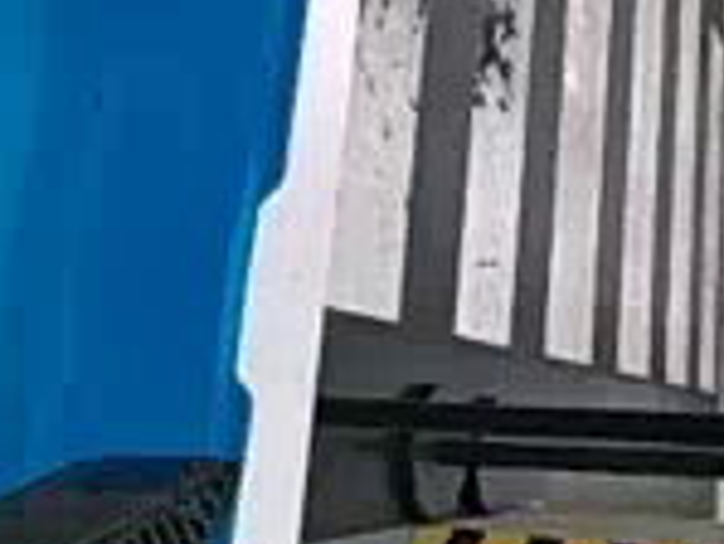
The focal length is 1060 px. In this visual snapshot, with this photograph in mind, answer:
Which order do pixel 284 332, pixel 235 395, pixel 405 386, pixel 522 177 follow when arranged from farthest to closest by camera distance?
pixel 522 177 → pixel 405 386 → pixel 284 332 → pixel 235 395

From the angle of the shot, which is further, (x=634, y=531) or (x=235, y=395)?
(x=634, y=531)

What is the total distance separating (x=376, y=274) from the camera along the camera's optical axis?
232.8cm

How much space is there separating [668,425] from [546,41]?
2.011 m

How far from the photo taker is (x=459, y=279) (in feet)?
8.899

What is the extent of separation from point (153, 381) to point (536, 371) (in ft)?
9.480

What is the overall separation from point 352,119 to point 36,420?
1.813 meters

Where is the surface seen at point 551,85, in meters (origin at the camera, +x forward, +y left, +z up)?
(3.324, -0.606, 0.601)

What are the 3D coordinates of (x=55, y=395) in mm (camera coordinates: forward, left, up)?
(452, 115, -47)

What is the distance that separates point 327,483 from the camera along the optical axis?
2.180 m

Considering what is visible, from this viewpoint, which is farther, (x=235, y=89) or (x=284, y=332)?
(x=284, y=332)

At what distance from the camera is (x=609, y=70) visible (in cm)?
389.3

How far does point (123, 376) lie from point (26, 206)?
0.250 ft

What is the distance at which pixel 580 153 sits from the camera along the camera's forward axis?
3.621m

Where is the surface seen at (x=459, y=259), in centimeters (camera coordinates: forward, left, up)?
(270.9, -25.3, 3.2)

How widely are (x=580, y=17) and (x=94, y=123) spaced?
3352 millimetres

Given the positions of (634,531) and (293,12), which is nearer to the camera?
(293,12)

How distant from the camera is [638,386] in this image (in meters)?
4.379

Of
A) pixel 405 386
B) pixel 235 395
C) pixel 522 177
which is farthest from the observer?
pixel 522 177

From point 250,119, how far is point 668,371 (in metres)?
4.695

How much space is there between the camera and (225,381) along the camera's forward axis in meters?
0.446

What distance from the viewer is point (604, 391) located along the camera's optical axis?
12.884ft

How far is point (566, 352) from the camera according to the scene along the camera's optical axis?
3515 mm
